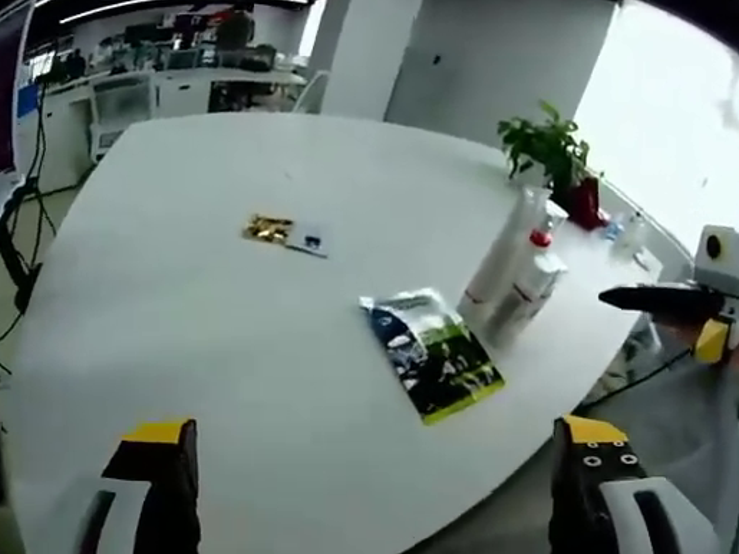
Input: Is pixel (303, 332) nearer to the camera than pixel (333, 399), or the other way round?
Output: Pixel (333, 399).
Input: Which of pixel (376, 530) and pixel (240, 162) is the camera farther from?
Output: Pixel (240, 162).
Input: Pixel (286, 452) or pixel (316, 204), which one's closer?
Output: Pixel (286, 452).
